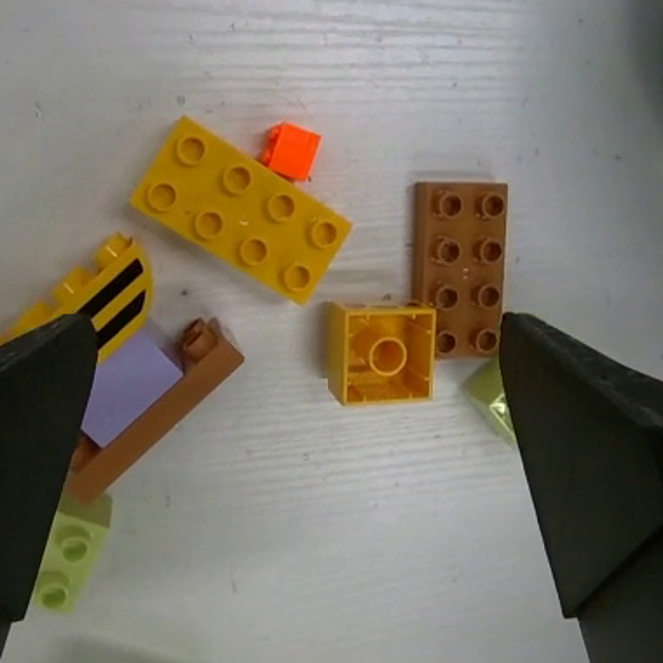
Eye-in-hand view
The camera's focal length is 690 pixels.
Keeping the brown brick @ <461, 267> where it is, which way must the yellow brick @ <243, 210> be moved to reach it, right or left?

Right

In the robot's view, is the brown brick @ <461, 267> narrower than 2 centimeters?

No

At a 5 centimeters opening, is the yellow brick @ <243, 210> too wide for the gripper fingers?

No

